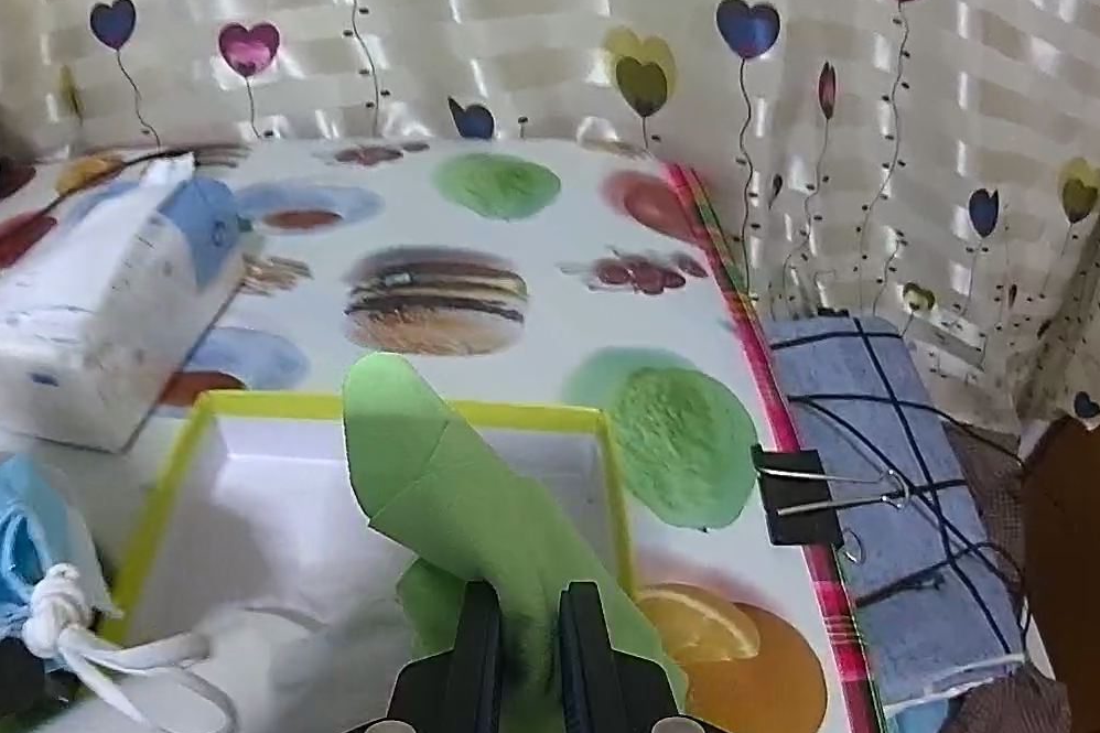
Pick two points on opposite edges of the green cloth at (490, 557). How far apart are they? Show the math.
Actual span ≈ 3.5 cm
Edge pixels: (412, 623), (556, 503)
Span in the image = √((556 − 412)² + (623 − 503)²) = 187 px
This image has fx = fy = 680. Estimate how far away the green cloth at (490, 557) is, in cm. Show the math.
Distance from the camera = focal length × actual span / span in the image = 680 × 3.5 / 187 = 12.7 cm
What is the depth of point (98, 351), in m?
0.220
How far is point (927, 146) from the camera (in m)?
0.483
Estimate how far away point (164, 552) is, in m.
0.200
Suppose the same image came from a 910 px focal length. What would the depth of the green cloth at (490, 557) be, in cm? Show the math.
Distance from the camera = focal length × actual span / span in the image = 910 × 3.5 / 187 = 17.0 cm
